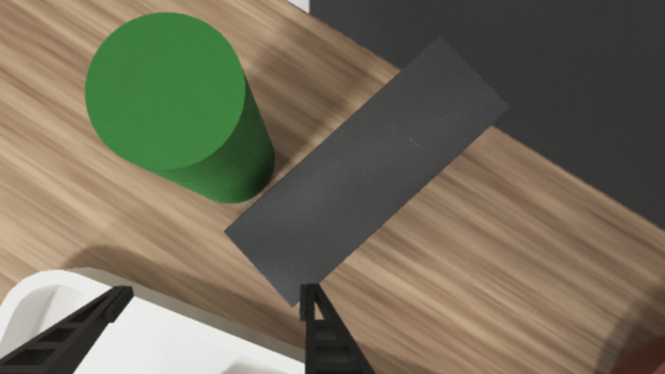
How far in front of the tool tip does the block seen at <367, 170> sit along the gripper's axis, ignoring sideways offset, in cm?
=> Around 3.9 centimetres to go.
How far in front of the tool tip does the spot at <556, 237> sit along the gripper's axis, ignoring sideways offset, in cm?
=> Around 6.3 centimetres to go.
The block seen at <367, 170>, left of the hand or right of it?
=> Easy: right.
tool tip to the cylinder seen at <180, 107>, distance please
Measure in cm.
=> Close to 6.1 centimetres.
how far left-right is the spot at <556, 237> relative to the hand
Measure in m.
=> Close to 0.158 metres to the right.
